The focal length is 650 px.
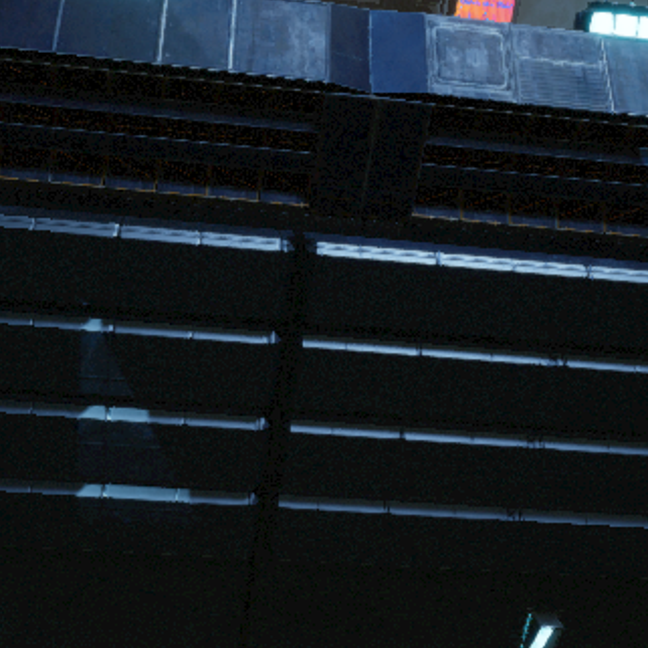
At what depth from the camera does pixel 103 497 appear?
22.0 ft

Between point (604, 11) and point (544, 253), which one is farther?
point (604, 11)

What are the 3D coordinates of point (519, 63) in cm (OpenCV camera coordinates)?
(188, -258, 639)

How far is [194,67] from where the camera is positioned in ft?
18.3

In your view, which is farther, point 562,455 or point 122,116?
point 562,455

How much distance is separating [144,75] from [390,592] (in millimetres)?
6369

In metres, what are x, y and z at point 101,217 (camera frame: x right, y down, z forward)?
(-2.11, -1.02, 5.79)

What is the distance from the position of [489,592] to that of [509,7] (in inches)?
596

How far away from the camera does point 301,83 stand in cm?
584

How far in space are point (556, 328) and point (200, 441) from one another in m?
3.69

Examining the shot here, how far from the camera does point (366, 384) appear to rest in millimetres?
6660

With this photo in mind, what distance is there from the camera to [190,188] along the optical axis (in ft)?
19.6

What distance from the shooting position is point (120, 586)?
7.46 meters

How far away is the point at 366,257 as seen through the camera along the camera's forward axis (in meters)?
6.10

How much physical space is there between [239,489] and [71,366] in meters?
2.26

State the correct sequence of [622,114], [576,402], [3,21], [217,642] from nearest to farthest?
[3,21] < [622,114] < [576,402] < [217,642]

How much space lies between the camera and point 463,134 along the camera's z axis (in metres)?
6.28

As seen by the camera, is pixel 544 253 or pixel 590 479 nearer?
pixel 544 253

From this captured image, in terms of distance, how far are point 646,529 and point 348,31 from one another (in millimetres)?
6313

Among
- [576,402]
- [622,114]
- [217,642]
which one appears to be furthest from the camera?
[217,642]

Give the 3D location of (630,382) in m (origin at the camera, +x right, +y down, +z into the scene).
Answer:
(3.03, 0.53, 7.17)

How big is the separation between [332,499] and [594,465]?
279cm

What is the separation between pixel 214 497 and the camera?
6964 mm
